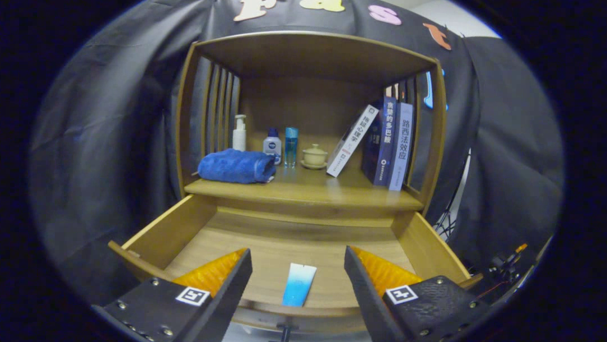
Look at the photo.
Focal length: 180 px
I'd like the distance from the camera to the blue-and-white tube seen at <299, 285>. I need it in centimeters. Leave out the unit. 25.0
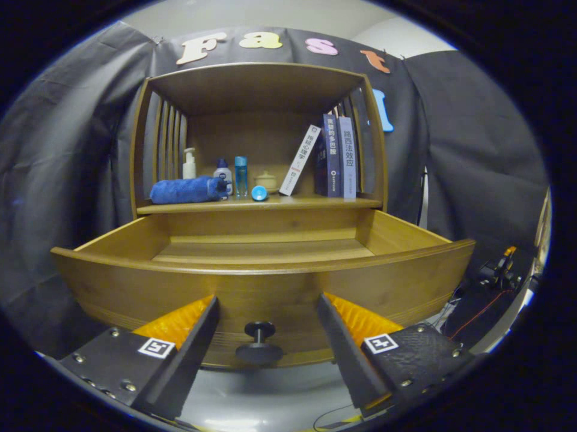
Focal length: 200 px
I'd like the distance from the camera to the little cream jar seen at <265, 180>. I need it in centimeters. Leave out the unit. 60.4
